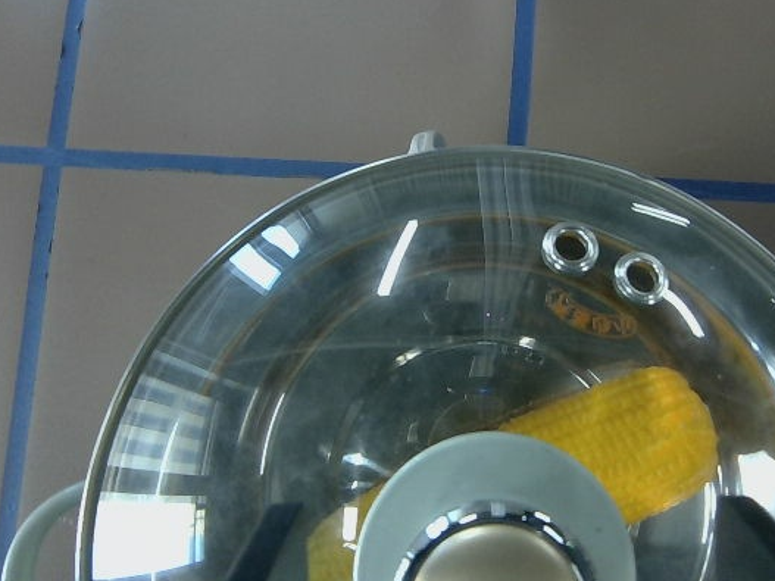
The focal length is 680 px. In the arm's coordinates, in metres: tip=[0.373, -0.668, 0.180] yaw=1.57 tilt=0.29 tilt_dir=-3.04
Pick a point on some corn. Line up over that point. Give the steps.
Corn: at (628, 433)
Where the gripper would land: (506, 514)
Gap right in the image ≈ 0.047 m
Gap up in the image ≈ 0.013 m
Image right, in the arm's axes = (cos(yaw), sin(yaw)) = (cos(1.57), sin(1.57)) = (0.001, 1.000)
Image up, in the arm's axes = (-sin(yaw), cos(yaw)) = (-1.000, 0.001)
Move = gap right × image right + gap up × image up = 0.047 × (0.001, 1.000) + 0.013 × (-1.000, 0.001) = (-0.013, 0.047) m
Target = tip + move = (0.373, -0.668) + (-0.013, 0.047) = (0.360, -0.621) m
Length of the move = √((-0.013)² + 0.047²) = 0.049 m
Already lined up (within 0.02 m)? 0.049 ≥ 0.02, so no
